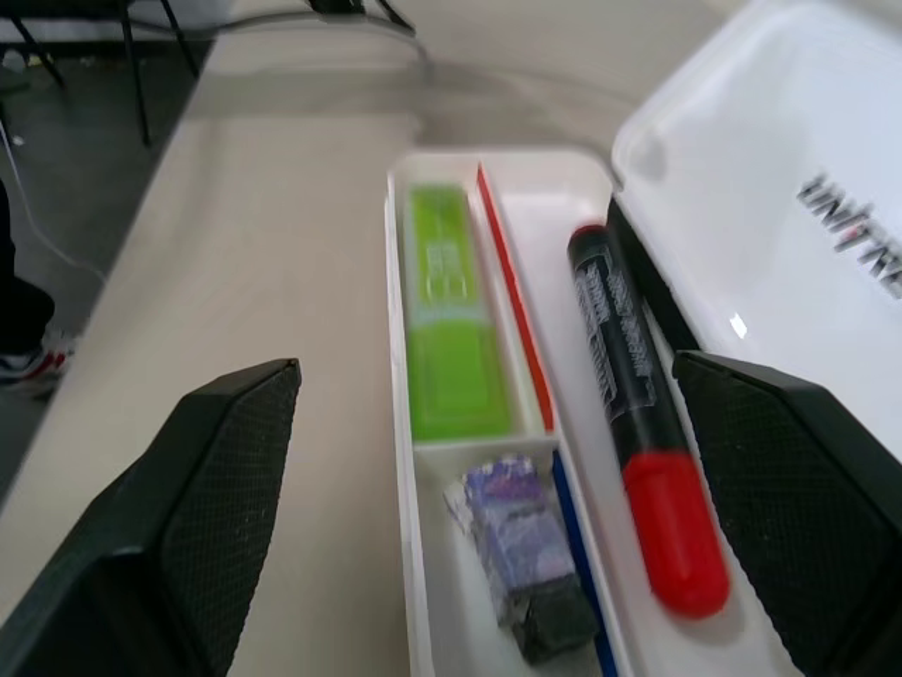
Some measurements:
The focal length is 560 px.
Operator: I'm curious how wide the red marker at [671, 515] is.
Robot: Approx. 1.8 centimeters.
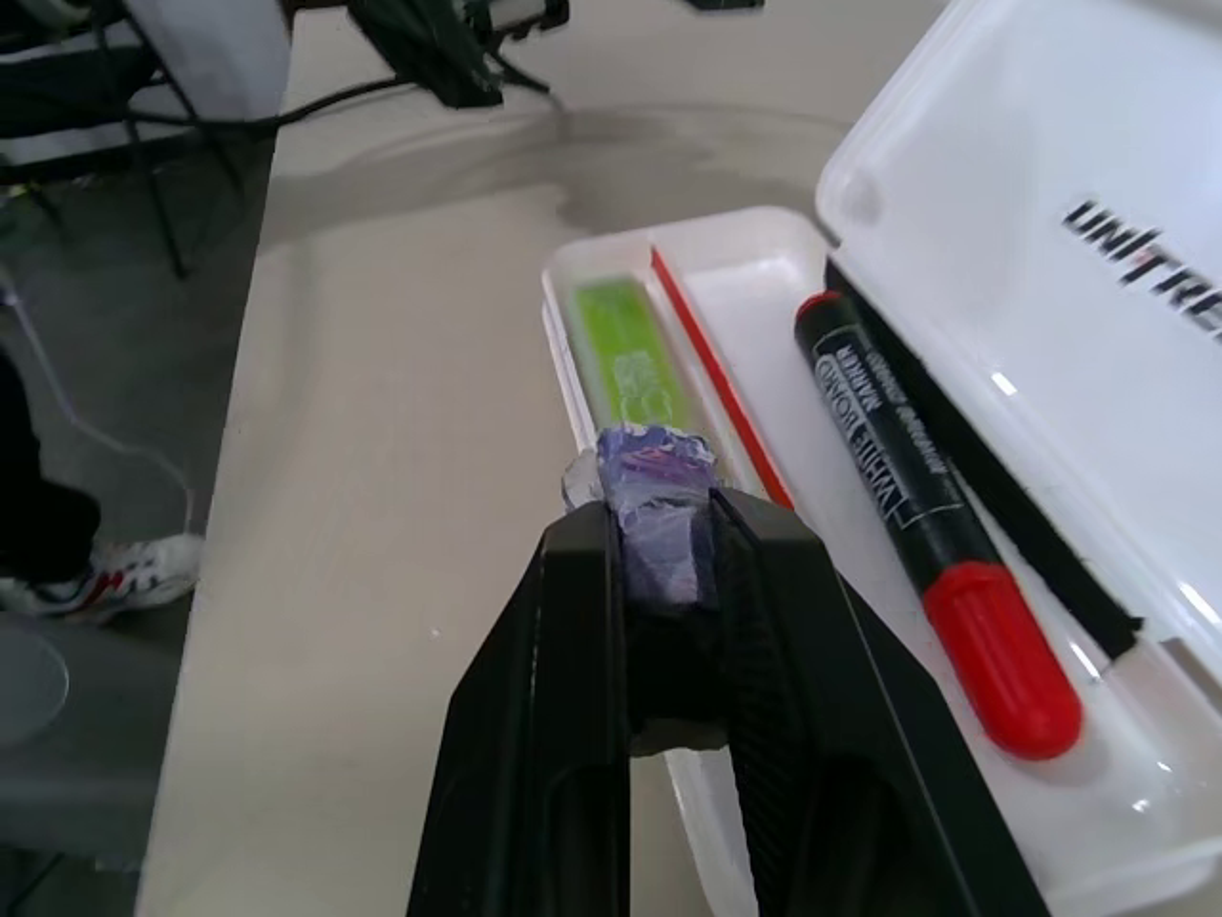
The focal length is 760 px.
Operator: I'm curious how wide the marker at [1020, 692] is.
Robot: Approx. 1.9 centimeters.
